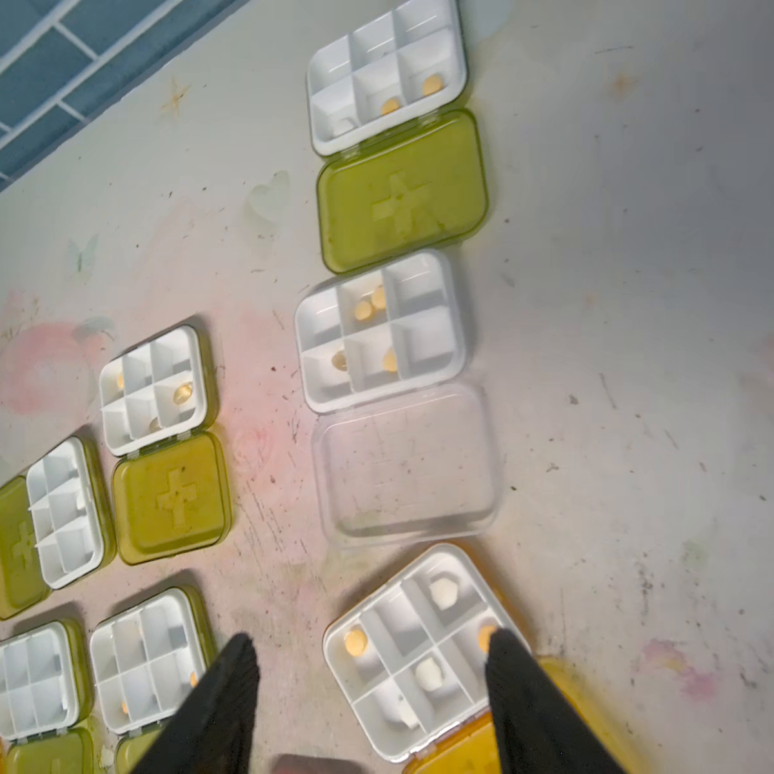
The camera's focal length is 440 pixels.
- the green lid at (400, 195) distance (gripper tips) (cm): 23
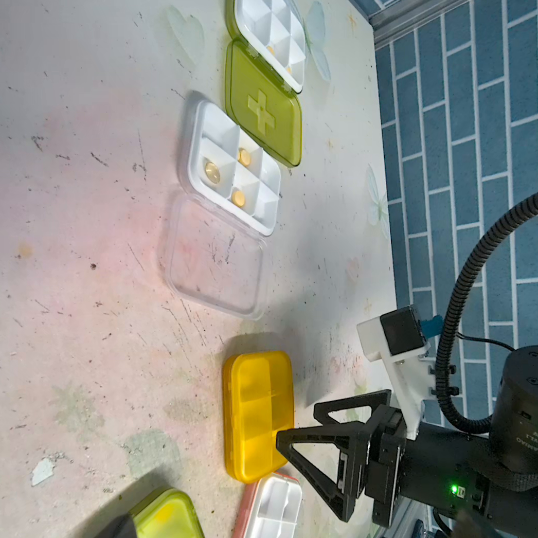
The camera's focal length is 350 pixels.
- the green lid at (263, 108) distance (gripper tips) (cm): 32
